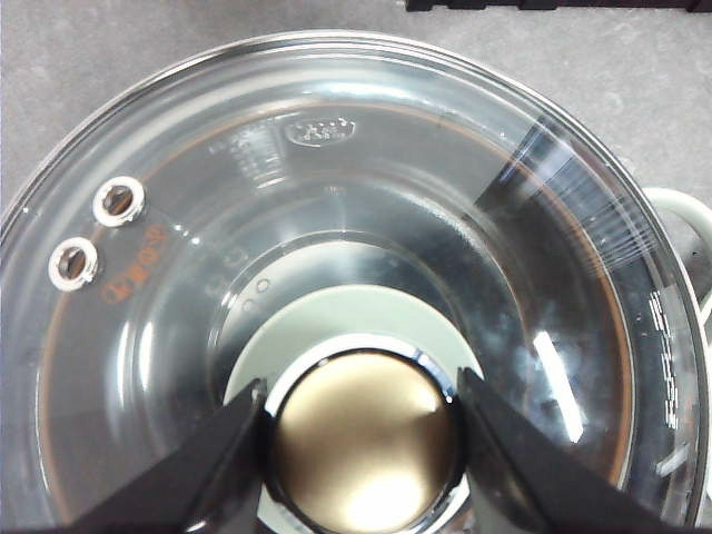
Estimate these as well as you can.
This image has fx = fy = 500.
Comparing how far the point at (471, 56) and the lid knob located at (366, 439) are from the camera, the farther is the point at (471, 56).
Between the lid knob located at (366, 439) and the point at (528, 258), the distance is 13.1cm.
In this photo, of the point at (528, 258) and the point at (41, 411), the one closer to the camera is the point at (41, 411).
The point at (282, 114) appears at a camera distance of 17.7cm.
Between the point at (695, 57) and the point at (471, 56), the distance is 15.1cm.
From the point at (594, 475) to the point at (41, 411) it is 17.4cm.
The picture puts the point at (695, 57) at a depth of 33.4cm.
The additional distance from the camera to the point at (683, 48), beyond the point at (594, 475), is 25.2cm.
